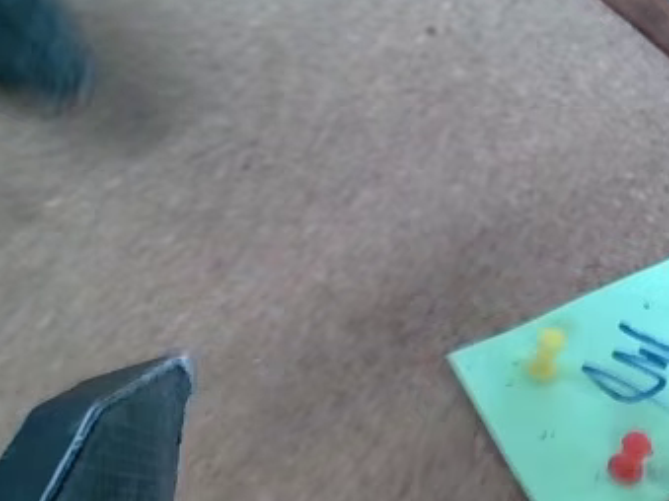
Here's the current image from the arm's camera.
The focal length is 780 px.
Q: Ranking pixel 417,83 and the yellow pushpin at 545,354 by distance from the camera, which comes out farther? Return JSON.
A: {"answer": "pixel 417,83"}
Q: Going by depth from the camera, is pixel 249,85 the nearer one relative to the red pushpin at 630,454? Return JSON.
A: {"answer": false}
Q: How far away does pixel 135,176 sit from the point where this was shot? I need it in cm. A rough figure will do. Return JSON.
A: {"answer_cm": 22}
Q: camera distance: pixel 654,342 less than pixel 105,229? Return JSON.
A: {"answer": true}
